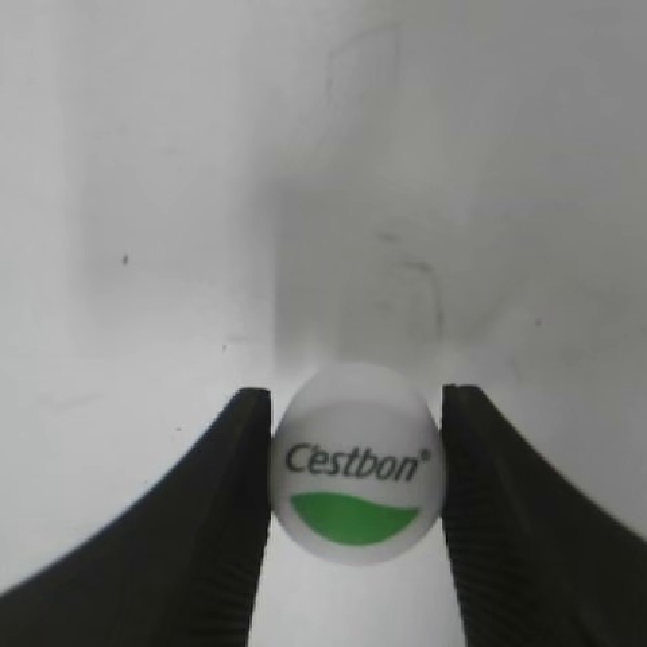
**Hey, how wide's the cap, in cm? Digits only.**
2.9

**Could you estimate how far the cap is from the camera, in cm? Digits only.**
11.0

